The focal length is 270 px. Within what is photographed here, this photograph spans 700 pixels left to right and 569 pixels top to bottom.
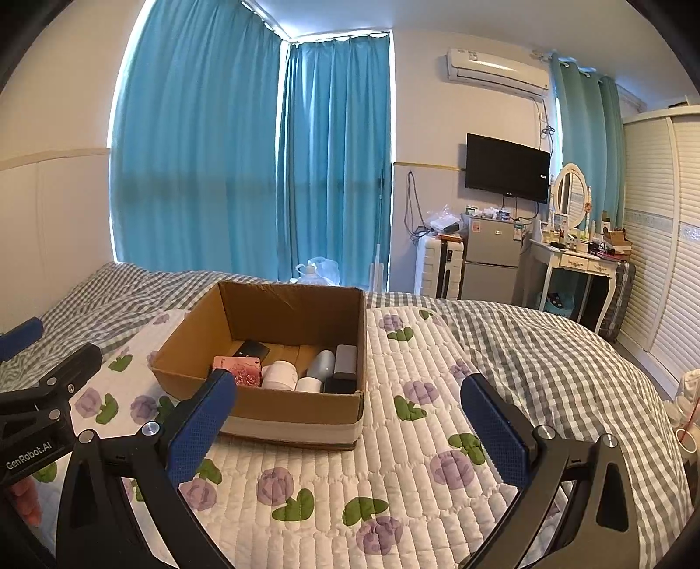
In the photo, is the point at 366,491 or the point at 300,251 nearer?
the point at 366,491

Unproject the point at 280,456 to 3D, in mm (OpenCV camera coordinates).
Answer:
(-75, 176, 248)

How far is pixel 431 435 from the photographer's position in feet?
0.830

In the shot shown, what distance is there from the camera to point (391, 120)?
1.729m

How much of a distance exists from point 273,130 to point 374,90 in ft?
2.821

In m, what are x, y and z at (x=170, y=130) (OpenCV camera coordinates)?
(-0.826, -0.752, 0.866)

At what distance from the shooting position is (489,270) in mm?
1563

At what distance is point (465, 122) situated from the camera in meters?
1.581

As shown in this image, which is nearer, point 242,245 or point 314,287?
point 314,287

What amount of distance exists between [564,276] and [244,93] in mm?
2635

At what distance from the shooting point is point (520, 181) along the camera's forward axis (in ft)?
5.176

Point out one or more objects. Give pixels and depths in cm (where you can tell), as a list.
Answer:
- floral quilt (416, 460): 23.0 cm
- grey checked bedcover (547, 350): 32.5 cm
- open cardboard box (289, 416): 22.3 cm
- pale blue bottle (322, 363): 32.3 cm
- white jar (280, 374): 30.7 cm
- wardrobe (661, 219)

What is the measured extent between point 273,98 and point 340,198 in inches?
39.56

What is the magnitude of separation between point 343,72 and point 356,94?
0.849 ft

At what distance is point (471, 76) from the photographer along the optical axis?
1380 mm

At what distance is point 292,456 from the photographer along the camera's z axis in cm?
25.0

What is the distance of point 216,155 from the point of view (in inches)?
47.85
